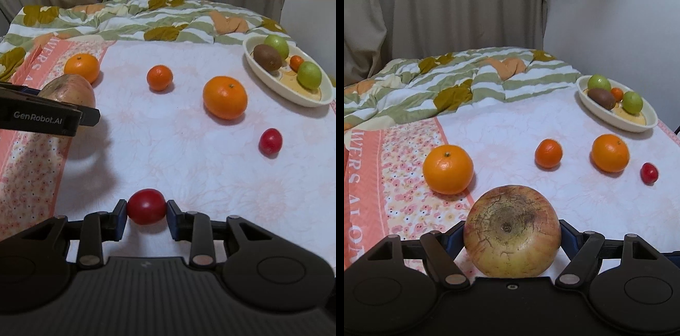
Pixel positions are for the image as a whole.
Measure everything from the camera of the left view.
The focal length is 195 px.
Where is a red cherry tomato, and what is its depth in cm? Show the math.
Pixel: (147, 206)
Edges: (143, 189), (149, 224)
Span in the image = sqrt((149 - 143)**2 + (224 - 189)**2) = 36 px
True span ~ 2.7 cm
Depth = focal length * true span / span in the image = 195 * 2.7 / 36 = 14.6 cm
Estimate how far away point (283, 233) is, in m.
0.16
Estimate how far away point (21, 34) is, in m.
0.76
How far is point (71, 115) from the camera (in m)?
0.12
